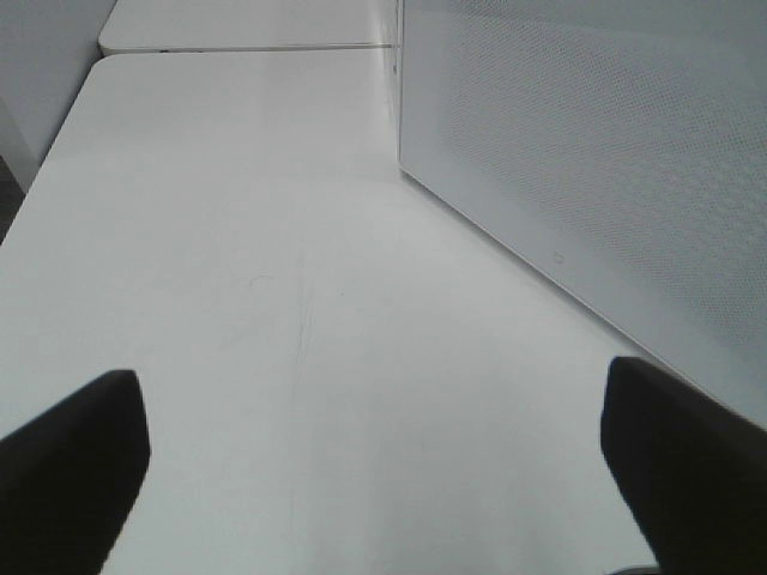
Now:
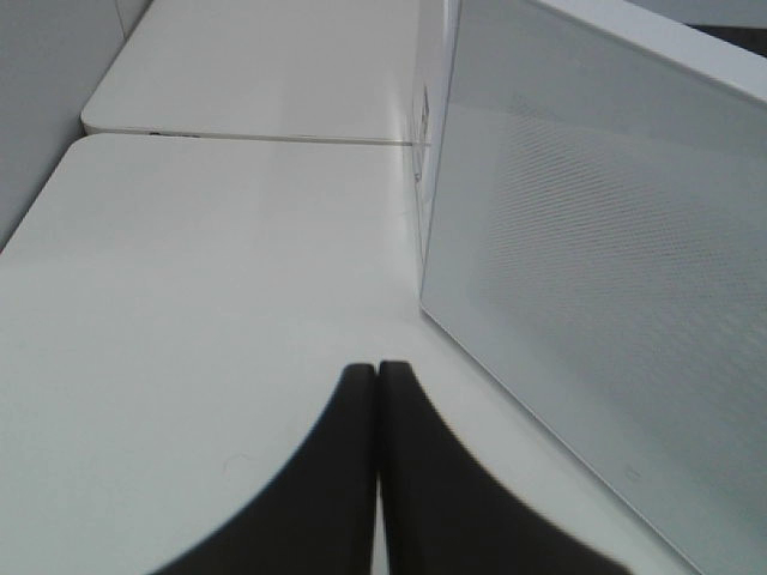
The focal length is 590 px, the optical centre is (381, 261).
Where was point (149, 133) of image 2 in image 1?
[159, 51]
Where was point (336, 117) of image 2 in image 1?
[322, 28]
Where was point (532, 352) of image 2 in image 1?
[484, 182]
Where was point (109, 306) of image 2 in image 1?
[146, 184]
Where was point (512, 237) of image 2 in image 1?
[460, 85]
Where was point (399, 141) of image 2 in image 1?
[380, 44]
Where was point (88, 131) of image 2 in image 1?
[105, 53]
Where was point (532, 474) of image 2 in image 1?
[489, 277]
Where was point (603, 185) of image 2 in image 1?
[516, 22]
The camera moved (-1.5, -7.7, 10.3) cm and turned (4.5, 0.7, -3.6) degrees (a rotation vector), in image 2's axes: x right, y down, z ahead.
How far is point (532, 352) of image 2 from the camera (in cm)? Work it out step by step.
Match in image 1: (484, 182)
Lens distortion: small
Without the rotation = (484, 182) rotated by (-4.5, -0.7, 3.6) degrees = (479, 235)
Disparity in y = 235 − 352 = -117 px
Pixels from centre = 235 − 261 = -26 px
Depth = (focal length × move down − pixels from centre × move ahead) ÷ disparity = (590 × (-7.7) − (-26) × 10.3) ÷ (-117) = (-4543 − (-267.8)) ÷ (-117) = -4275.2 ÷ (-117) = 36.5 cm
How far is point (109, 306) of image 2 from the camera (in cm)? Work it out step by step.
Match in image 1: (146, 184)
Lens distortion: small
Without the rotation = (146, 184) rotated by (-4.5, -0.7, 3.6) degrees = (143, 216)
Disparity in y = 216 − 306 = -90 px
Pixels from centre = 216 − 261 = -45 px
Depth = (focal length × move down − pixels from centre × move ahead) ÷ disparity = (590 × (-7.7) − (-45) × 10.3) ÷ (-90) = (-4543 − (-463.5)) ÷ (-90) = -4079.5 ÷ (-90) = 45.3 cm
